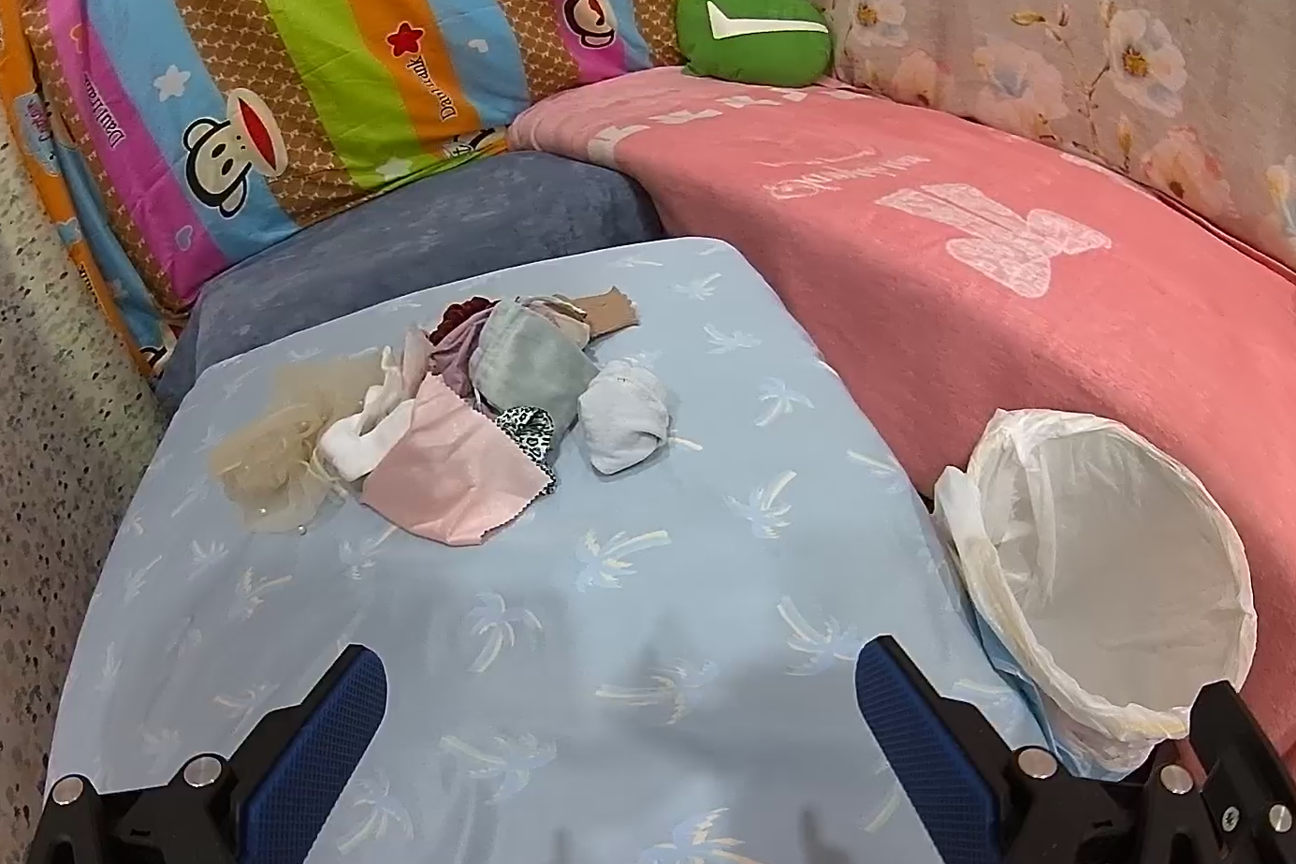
Planning a pinch grasp on the pale pink cloth @ (456, 477): how wide is it? A rough figure will do.
=> 8 centimeters
depth check: the light blue palm-tree cover vs the pale pink cloth @ (456, 477), which is farther
=> The pale pink cloth
